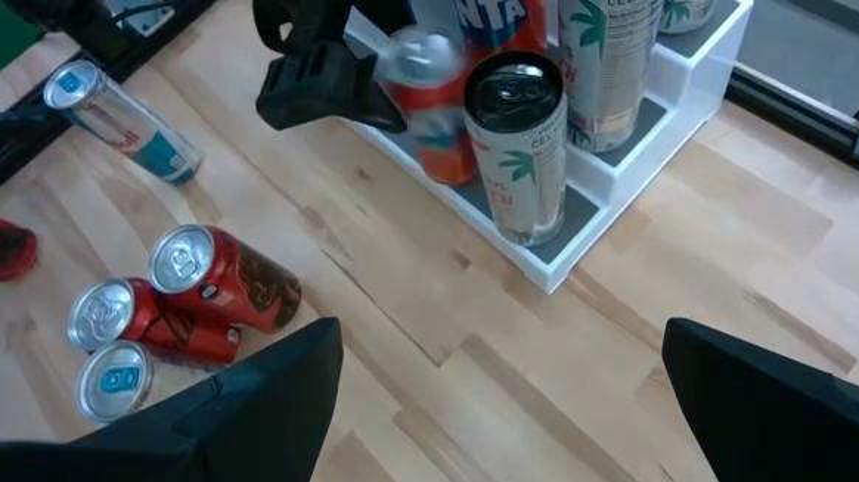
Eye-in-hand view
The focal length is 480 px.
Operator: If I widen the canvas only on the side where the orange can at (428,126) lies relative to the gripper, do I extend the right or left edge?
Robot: Left.
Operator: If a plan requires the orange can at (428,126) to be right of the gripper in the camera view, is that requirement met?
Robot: No.
